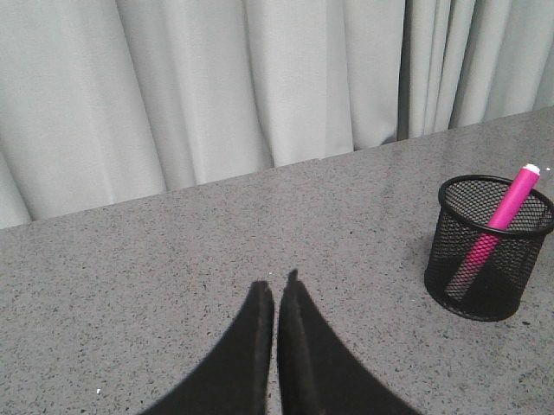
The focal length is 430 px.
Question: How far away does point 481,124 sit from the point where this was shot? A rough figure will do. Don't use digits.
Answer: seventy centimetres

Question: From the camera's point of view, which is nearer: point 313,226 or point 495,268?
Answer: point 495,268

Question: Where along the depth axis is point 424,296, counting from the camera? A rough figure will do. Don't use digits.
Answer: thirty-nine centimetres

Question: Seen from the camera, which is farther off, point 293,224 or point 443,394?
Answer: point 293,224

Question: Where along the depth axis is point 493,254, counting from the camera? A rough figure will do. Don't use digits.
Answer: thirty-three centimetres

Question: Please compute the straight-line distance between point 293,224 and point 493,254. A rough figure will do. Don't use digits.
Answer: twenty-two centimetres

